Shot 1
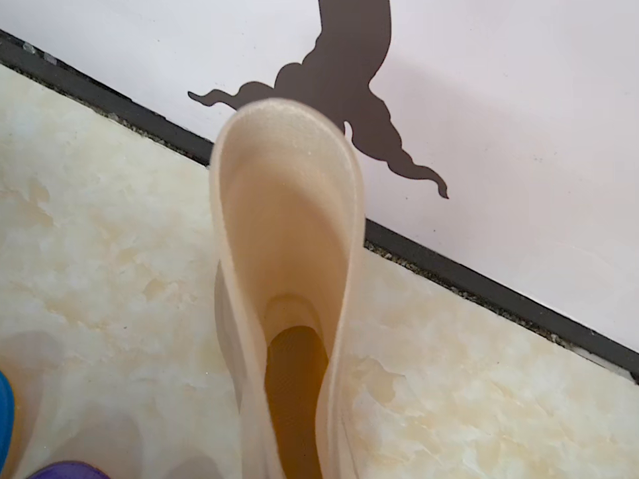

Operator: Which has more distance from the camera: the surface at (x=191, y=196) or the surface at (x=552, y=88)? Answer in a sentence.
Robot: The surface at (x=191, y=196) is further.
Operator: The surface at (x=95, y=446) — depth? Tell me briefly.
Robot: Approximately 0.317 m.
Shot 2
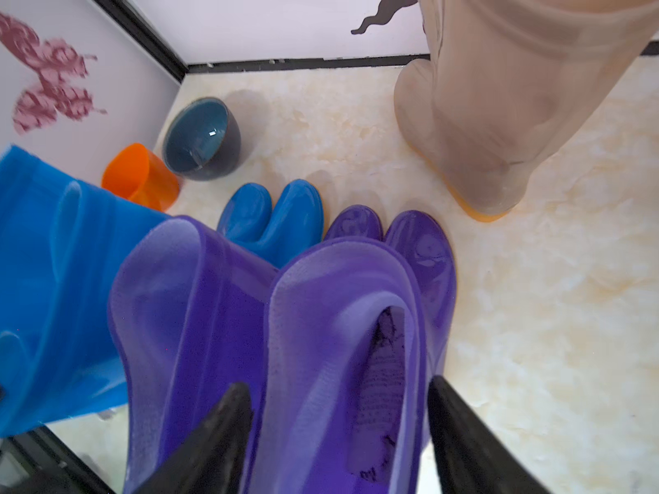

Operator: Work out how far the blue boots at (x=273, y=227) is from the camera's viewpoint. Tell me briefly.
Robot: Close to 0.362 m.
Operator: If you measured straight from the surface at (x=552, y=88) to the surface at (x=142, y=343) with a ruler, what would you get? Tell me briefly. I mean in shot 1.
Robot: Around 0.341 m, point to point.
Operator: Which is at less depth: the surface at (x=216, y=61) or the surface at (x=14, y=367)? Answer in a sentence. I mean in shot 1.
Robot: It looks like the surface at (x=14, y=367) is nearer.
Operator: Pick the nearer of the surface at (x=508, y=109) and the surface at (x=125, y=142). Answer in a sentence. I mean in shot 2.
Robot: The surface at (x=508, y=109) is the nearer one.
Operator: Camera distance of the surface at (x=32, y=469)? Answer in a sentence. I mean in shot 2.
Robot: That's 0.498 m.
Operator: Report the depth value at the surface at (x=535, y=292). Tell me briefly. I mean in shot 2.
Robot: Around 0.297 m.
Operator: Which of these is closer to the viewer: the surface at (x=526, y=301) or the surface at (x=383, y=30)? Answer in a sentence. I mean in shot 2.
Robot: It's the surface at (x=526, y=301).
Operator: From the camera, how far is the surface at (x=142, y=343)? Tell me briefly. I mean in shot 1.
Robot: Maybe 0.351 m.
